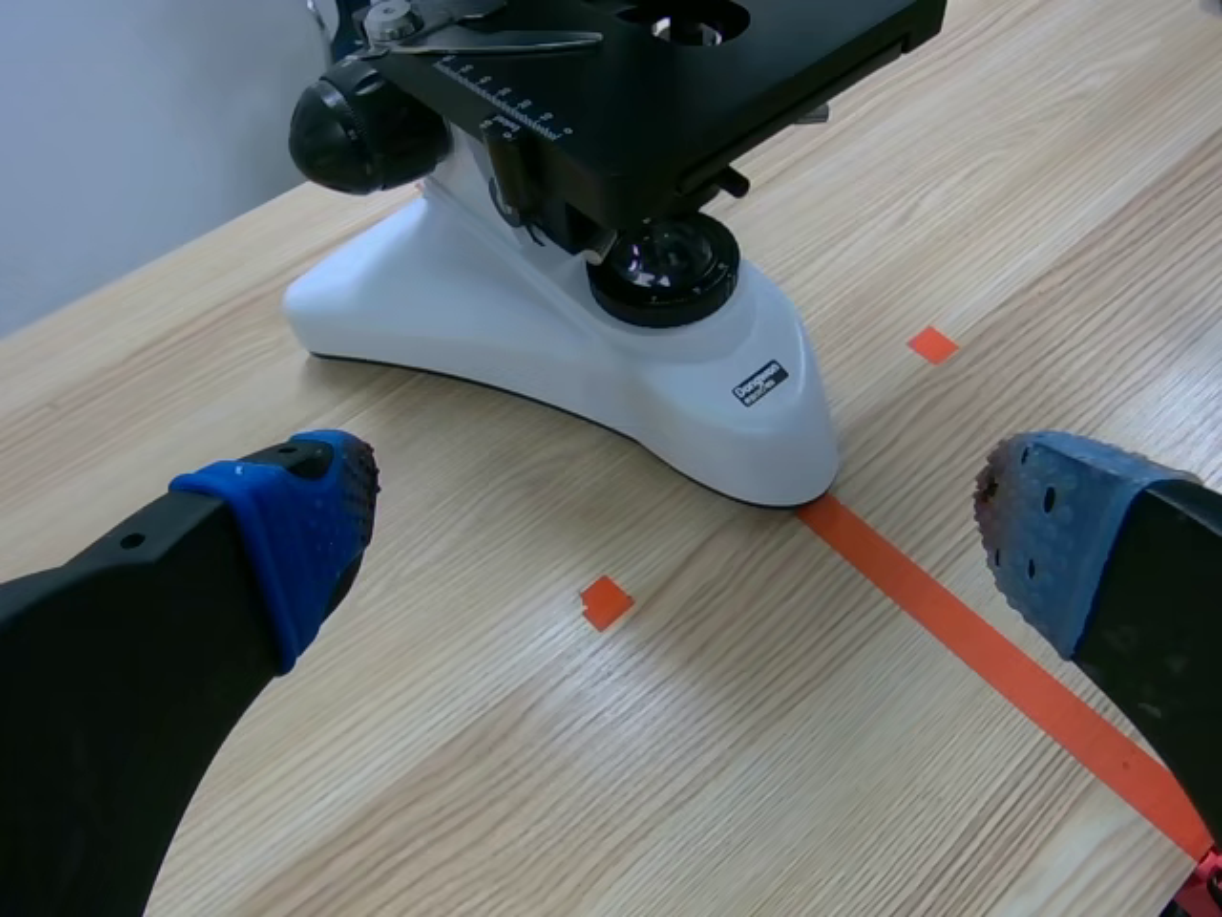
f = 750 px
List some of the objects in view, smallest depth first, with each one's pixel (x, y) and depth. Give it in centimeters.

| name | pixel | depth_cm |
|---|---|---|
| orange tape strip | [1102, 749] | 26.9 |
| white and black microscope | [615, 367] | 31.6 |
| small orange tape square | [606, 602] | 32.3 |
| small orange tape square | [936, 348] | 38.3 |

